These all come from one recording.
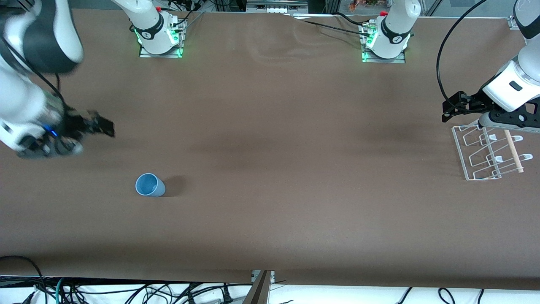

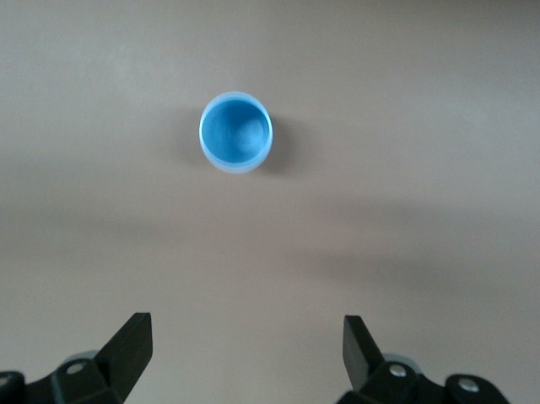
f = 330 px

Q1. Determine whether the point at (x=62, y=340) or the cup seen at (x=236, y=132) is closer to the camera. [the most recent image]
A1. cup seen at (x=236, y=132)

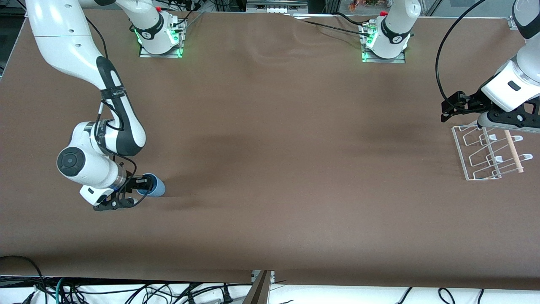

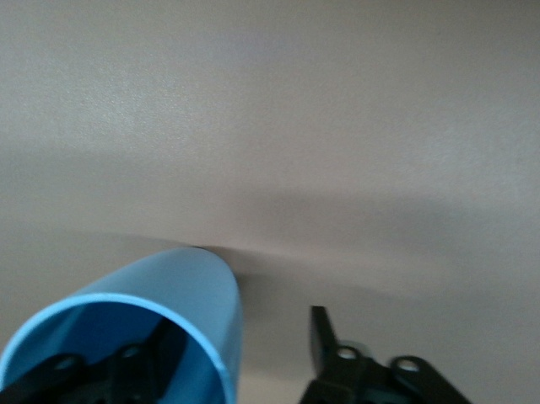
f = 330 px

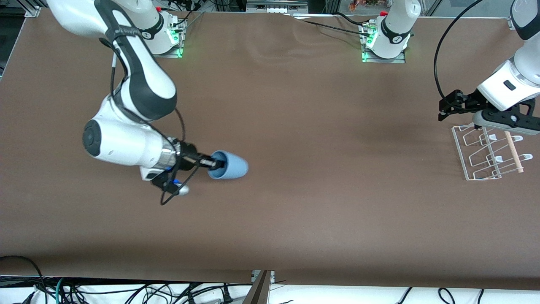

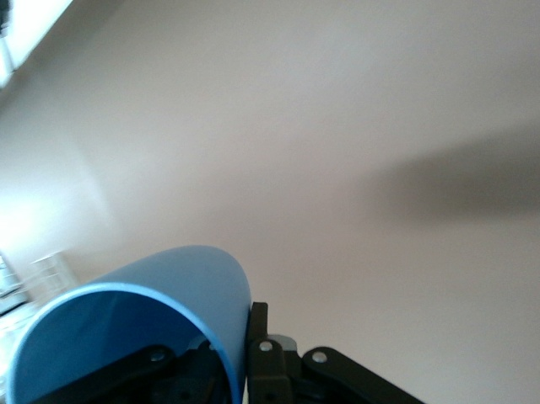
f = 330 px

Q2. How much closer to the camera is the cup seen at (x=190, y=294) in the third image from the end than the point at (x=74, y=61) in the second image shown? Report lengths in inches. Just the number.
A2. 12.3

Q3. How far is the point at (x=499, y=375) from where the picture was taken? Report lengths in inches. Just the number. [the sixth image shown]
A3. 15.0

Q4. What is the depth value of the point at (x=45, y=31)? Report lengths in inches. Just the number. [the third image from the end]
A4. 7.3

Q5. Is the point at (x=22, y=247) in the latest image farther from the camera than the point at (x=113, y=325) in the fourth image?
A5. Yes

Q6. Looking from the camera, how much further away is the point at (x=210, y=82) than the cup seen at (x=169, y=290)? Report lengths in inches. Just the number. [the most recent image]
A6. 12.2

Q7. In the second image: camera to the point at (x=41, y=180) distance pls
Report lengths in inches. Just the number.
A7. 18.3

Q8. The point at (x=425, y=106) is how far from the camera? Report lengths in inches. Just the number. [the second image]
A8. 16.8

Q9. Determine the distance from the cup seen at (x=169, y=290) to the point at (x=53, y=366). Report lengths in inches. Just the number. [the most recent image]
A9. 2.7

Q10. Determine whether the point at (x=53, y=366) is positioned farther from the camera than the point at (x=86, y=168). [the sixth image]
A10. No

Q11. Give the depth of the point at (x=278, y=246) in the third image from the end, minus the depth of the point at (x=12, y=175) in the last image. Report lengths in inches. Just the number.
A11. -24.8

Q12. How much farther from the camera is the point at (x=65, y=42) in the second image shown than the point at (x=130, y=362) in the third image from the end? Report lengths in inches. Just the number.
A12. 12.4

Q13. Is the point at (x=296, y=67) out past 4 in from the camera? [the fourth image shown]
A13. Yes

